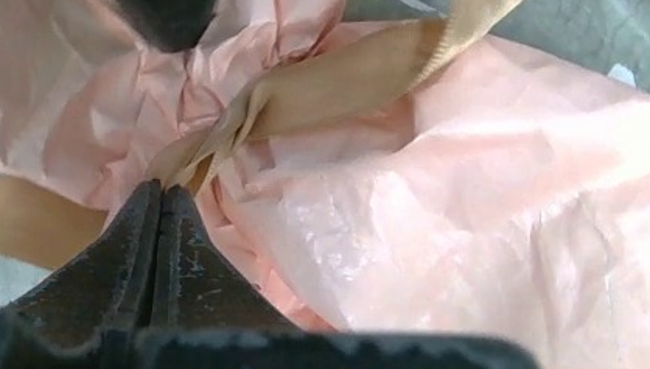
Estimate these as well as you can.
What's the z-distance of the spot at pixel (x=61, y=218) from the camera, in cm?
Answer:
17.9
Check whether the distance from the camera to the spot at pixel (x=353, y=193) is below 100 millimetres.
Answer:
No
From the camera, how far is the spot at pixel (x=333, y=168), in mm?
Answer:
195
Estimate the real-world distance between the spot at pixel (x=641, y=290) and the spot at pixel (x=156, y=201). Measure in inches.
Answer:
6.1
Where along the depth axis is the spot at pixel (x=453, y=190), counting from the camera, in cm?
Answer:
20.1
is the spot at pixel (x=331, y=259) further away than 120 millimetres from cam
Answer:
Yes
